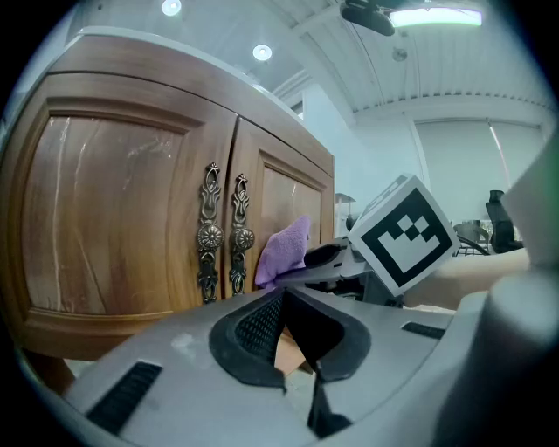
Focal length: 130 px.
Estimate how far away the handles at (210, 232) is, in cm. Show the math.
Actual size ≈ 2.2 cm
Edge pixels: (196, 232), (223, 232)
Size in pixels = 223 - 196 = 27 px
Depth = focal length * actual size / size in pixels = 130 * 2.2 / 27 = 10.6 cm
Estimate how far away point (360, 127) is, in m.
2.01
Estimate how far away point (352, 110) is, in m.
1.96
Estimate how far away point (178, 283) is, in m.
0.10
